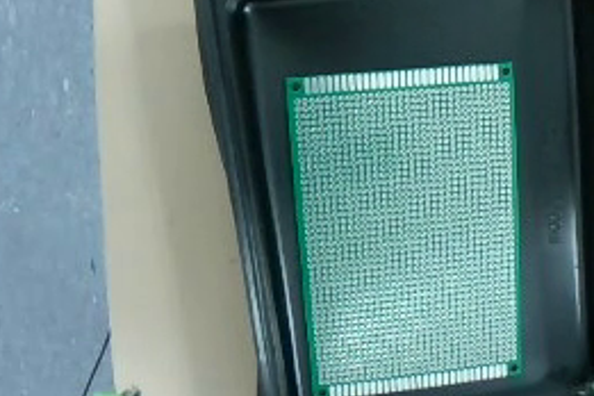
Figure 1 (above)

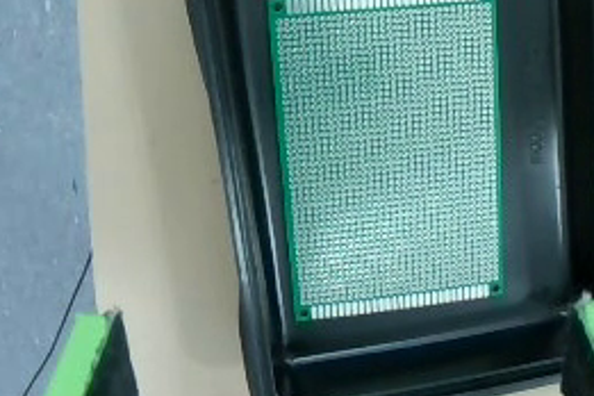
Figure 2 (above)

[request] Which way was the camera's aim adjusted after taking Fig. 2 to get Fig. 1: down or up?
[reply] up
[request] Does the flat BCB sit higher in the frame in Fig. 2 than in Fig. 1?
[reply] yes
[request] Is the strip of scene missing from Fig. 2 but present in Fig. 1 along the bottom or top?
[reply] top
